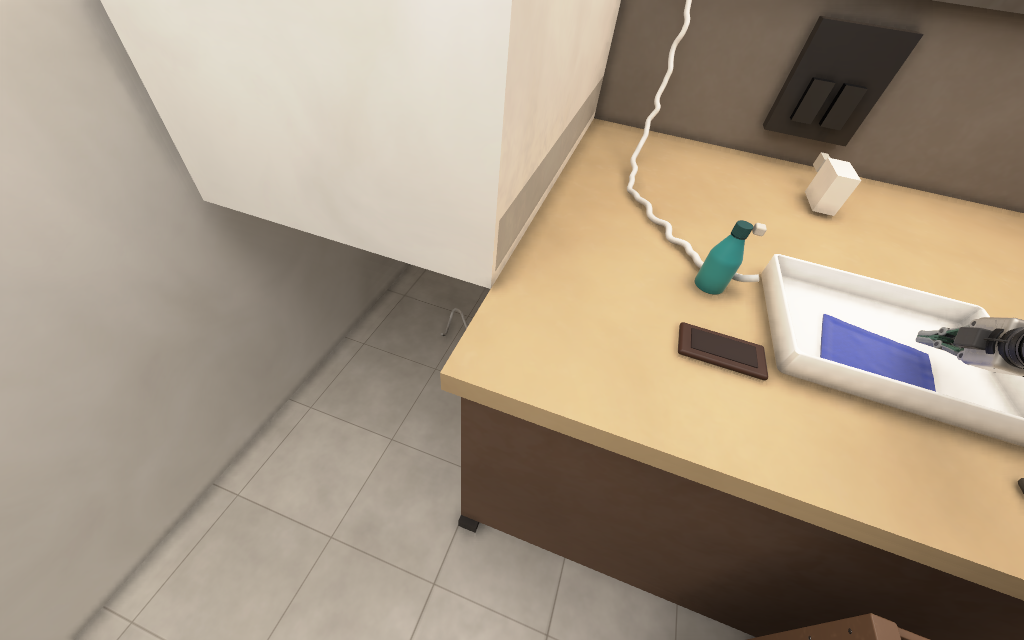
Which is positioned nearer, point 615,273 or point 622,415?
point 622,415

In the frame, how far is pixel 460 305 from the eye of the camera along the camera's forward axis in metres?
1.976

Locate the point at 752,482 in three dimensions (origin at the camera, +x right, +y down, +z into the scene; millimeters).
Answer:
(350, 237, 575)

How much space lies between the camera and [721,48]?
130.0 centimetres

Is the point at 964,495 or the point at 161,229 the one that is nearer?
the point at 964,495

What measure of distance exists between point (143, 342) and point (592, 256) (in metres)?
1.095

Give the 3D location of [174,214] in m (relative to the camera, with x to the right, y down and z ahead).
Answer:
(-0.795, -0.248, 0.929)

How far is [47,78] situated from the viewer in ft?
2.198

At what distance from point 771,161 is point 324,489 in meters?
1.941

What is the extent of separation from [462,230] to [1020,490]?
0.982 meters

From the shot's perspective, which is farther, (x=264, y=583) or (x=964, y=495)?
(x=264, y=583)

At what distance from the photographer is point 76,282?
2.598ft

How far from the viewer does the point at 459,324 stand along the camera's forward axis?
188.7cm

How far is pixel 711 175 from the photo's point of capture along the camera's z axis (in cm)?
129.9

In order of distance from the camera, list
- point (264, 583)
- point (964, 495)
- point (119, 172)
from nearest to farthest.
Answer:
point (964, 495)
point (119, 172)
point (264, 583)

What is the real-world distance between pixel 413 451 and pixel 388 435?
117mm

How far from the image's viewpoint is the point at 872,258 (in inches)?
40.73

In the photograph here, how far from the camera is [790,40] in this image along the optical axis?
1.233 metres

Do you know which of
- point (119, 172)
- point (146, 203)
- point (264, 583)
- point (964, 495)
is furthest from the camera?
point (264, 583)

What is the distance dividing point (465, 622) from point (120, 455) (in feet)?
3.261

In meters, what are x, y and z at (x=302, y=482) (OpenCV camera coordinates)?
(-0.703, 0.546, 1.325)

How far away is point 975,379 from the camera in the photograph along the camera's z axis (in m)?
0.752

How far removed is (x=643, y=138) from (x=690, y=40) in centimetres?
40.0
